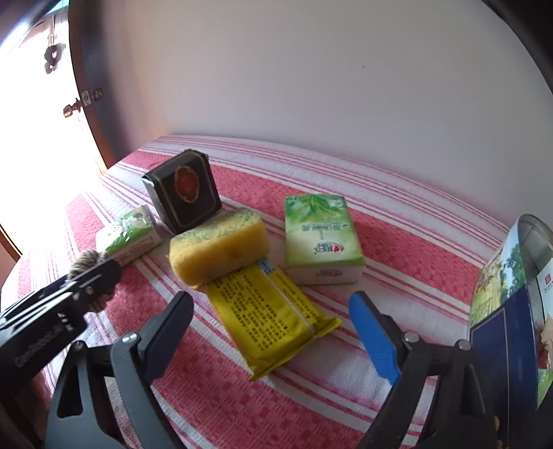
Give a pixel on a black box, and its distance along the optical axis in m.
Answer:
(181,190), 0.167 m

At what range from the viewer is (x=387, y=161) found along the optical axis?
0.825 feet

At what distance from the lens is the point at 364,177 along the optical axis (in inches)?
9.46

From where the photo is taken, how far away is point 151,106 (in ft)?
1.42

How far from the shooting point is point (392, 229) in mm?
178

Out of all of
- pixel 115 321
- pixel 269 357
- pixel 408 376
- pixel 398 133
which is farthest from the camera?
pixel 398 133

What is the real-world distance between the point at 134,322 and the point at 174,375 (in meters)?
0.06

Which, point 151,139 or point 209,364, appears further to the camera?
point 151,139

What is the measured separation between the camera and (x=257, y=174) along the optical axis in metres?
0.26

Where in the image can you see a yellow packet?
(273, 311)

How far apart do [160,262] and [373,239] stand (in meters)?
0.19

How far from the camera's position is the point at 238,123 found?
0.35 m

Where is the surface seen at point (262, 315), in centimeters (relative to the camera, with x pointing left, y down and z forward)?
(0.4, 4.4, 11.3)

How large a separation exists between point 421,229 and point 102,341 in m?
0.31

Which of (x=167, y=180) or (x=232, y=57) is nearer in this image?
(x=167, y=180)

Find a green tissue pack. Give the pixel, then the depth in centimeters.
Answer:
[320,242], 13.7 centimeters

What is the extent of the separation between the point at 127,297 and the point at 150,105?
0.54 meters

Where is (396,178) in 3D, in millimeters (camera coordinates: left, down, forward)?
(-168, -77, 238)

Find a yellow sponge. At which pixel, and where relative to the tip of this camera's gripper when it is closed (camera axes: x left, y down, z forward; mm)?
(221,249), offset (30, -29, -5)

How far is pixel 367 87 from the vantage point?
0.20 m

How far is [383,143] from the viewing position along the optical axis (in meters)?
0.24

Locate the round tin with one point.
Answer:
(512, 311)
